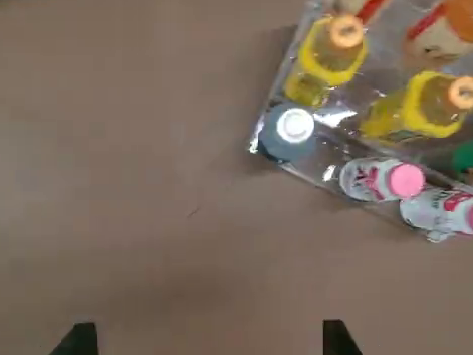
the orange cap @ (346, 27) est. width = 29mm
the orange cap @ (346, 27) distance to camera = 338mm
